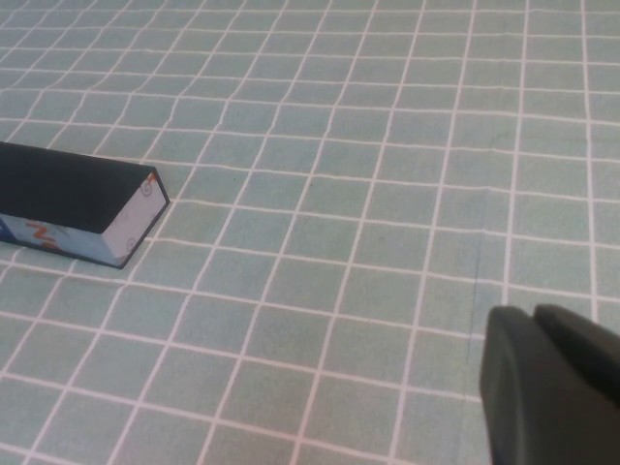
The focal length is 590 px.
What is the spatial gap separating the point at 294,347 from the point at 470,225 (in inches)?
5.69

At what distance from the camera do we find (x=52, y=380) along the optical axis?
0.358 metres

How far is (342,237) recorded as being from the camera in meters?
0.402

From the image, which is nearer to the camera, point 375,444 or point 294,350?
point 375,444

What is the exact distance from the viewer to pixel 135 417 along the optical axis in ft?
1.095

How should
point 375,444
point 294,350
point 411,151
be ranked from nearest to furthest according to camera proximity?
point 375,444
point 294,350
point 411,151

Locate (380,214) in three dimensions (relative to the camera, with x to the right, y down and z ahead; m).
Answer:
(0.051, -0.021, 0.411)

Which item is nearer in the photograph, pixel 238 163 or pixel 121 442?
pixel 121 442

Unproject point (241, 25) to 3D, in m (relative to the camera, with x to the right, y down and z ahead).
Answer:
(-0.070, -0.232, 0.625)

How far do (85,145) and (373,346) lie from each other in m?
0.326

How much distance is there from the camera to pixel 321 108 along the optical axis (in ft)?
1.659

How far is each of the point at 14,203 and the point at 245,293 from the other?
0.599 ft

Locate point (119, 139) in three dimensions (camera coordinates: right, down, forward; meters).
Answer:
(-0.164, -0.092, 0.516)

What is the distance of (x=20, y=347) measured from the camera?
37.8 centimetres

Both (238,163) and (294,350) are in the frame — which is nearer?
(294,350)

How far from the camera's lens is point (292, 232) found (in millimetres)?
411

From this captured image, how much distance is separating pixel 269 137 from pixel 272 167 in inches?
1.56

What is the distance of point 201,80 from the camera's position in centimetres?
56.3

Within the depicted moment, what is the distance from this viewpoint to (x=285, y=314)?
365mm

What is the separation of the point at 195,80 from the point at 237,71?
0.042 metres

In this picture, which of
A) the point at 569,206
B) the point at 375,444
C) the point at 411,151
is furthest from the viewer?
the point at 411,151

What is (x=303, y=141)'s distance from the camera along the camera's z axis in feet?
1.566
